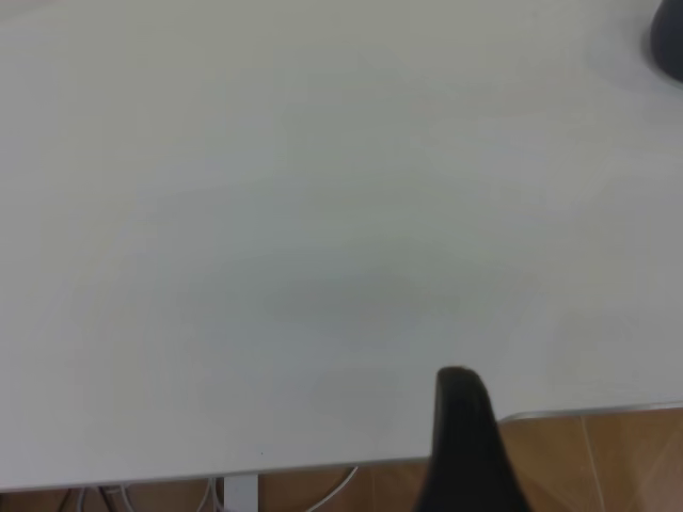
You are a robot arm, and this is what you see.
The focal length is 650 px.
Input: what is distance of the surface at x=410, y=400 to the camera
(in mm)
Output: From the viewpoint of this photo, the surface at x=410, y=400 is 464 mm away.
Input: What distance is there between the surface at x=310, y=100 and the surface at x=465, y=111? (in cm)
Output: The surface at x=310, y=100 and the surface at x=465, y=111 are 13.7 cm apart.
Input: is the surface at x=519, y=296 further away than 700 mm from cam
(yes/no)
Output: No
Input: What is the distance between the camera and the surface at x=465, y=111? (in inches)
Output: The surface at x=465, y=111 lies at roughly 22.4 in from the camera.
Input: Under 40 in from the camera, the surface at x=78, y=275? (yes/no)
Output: Yes
